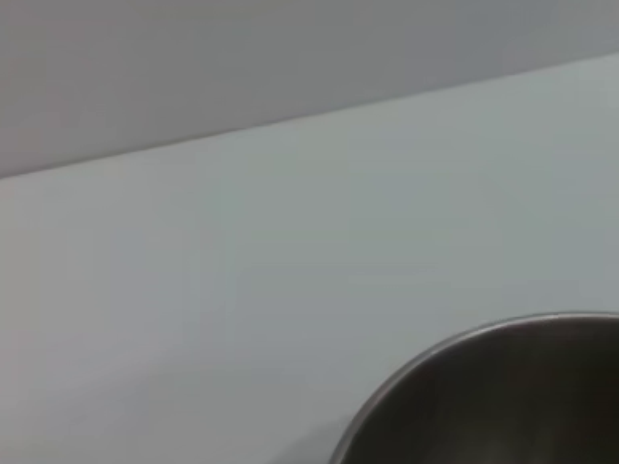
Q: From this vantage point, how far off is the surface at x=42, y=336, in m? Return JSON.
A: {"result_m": 0.375}
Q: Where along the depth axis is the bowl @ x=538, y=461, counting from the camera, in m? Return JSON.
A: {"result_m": 0.312}
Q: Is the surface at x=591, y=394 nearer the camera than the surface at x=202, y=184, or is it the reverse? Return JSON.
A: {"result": "surface at x=591, y=394"}
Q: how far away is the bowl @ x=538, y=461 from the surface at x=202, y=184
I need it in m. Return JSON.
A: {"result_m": 0.216}
